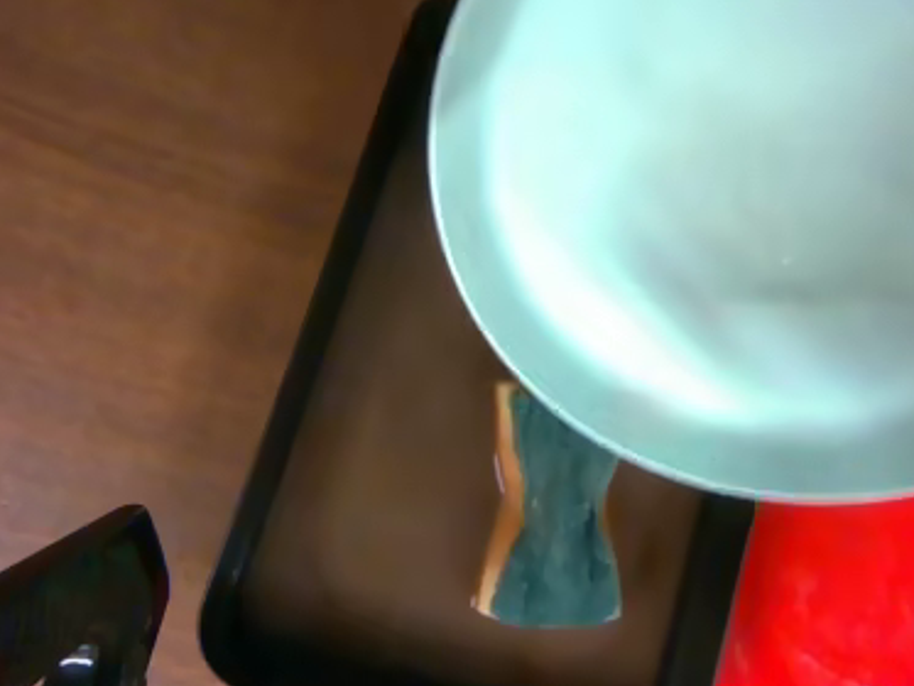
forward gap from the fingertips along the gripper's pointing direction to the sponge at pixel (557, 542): 0.155 m
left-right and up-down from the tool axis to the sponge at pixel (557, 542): left by 0.001 m and down by 0.157 m
